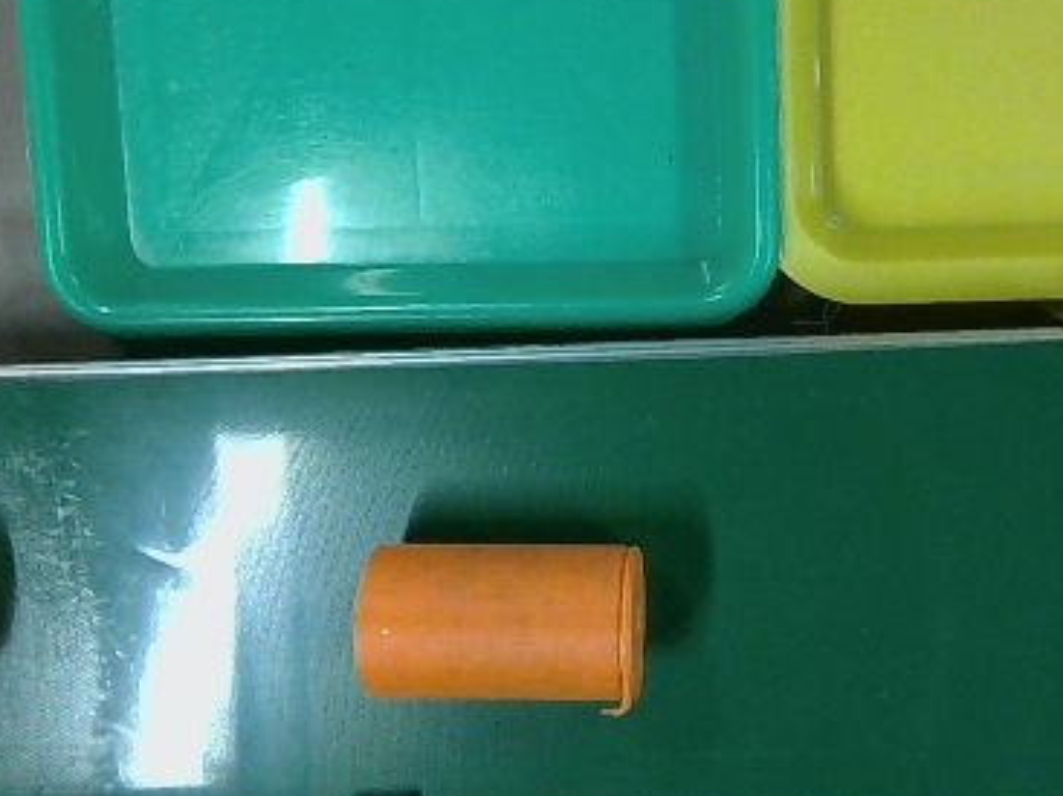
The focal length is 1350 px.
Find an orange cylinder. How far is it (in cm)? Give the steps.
Pixel: (453, 617)
Opposite edges: (354, 629), (644, 629)
Apparent size = 644 - 354 = 290 px
Physical size ~ 8.6 cm
Distance from the camera = focal length * physical size / apparent size = 1350 * 8.6 / 290 = 40.0 cm
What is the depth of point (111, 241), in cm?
47.2
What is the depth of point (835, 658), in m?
0.43
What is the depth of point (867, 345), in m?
0.42
